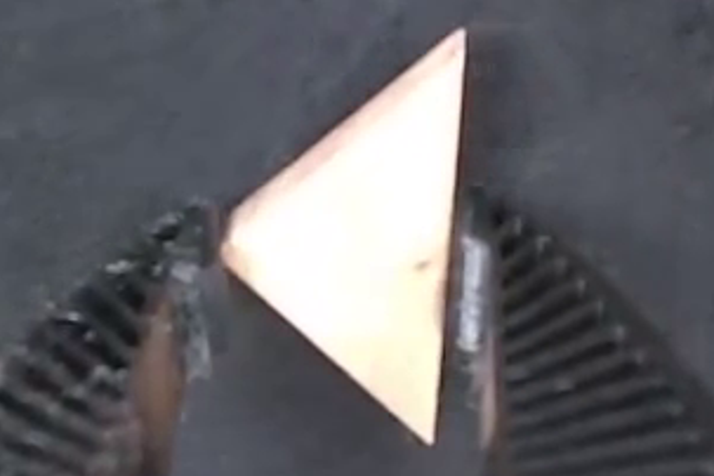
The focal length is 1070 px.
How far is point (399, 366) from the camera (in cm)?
12.0
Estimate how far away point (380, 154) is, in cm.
11.4
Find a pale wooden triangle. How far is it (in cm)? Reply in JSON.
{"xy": [368, 241], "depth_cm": 11.6}
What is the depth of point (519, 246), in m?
0.11
